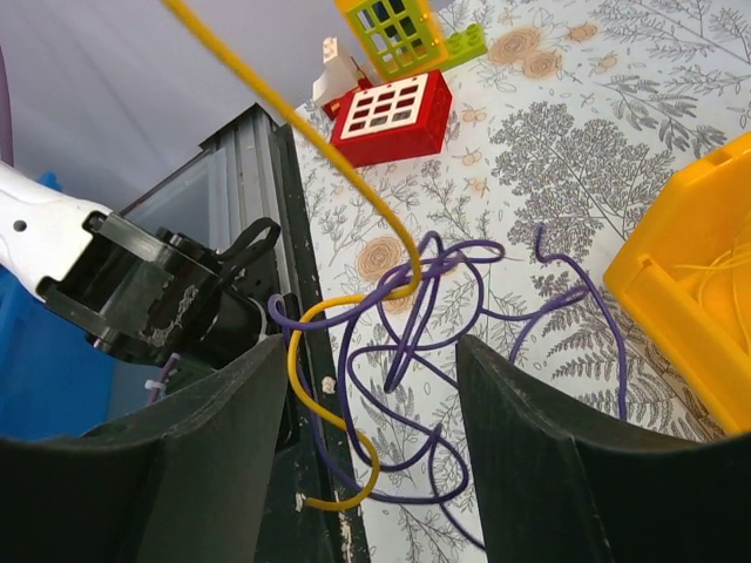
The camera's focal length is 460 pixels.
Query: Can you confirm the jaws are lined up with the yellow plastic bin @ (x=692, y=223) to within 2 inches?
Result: no
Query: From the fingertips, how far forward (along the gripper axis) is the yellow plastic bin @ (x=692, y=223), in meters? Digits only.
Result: 0.072
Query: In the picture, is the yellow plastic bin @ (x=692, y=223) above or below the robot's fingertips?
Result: above
